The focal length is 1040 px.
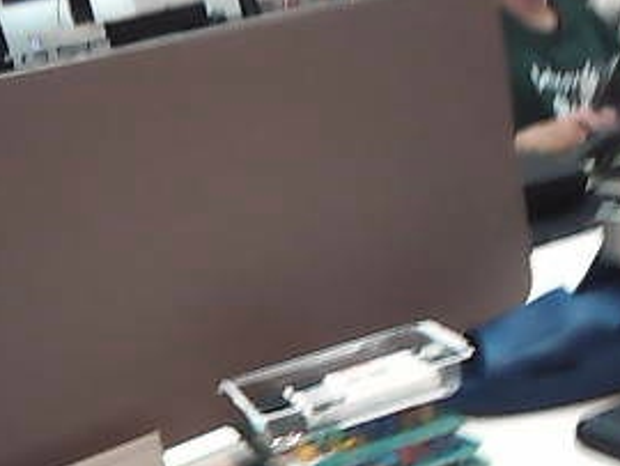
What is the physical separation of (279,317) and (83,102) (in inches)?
9.56

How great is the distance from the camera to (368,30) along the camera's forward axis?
0.898 meters

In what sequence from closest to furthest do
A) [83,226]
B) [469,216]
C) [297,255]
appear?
[83,226] < [297,255] < [469,216]

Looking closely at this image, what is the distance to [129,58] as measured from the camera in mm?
796

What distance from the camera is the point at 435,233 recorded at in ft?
3.126

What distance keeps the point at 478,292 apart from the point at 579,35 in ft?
4.828

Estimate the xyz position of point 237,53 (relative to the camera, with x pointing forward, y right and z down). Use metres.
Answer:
(0.839, -0.058, -0.141)

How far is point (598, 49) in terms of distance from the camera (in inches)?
91.23

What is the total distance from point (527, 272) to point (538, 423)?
23.5cm

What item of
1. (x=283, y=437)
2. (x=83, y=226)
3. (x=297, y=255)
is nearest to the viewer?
(x=283, y=437)

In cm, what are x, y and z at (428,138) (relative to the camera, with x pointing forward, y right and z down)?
(93.7, 10.4, -8.2)

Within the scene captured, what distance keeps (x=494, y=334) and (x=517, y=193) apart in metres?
0.178

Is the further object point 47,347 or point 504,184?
point 504,184

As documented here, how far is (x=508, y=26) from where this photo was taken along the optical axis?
222.6 centimetres

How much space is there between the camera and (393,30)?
0.910 m

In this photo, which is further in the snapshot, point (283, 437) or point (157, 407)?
point (157, 407)

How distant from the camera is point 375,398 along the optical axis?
2.440 feet

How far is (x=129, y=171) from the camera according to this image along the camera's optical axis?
0.803m

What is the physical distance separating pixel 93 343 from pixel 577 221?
30.87 inches

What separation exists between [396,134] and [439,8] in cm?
11.5

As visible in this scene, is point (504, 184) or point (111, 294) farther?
point (504, 184)

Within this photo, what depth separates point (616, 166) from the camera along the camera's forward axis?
63.61 inches

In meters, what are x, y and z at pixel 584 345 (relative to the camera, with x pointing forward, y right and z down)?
(0.822, 0.215, 0.089)
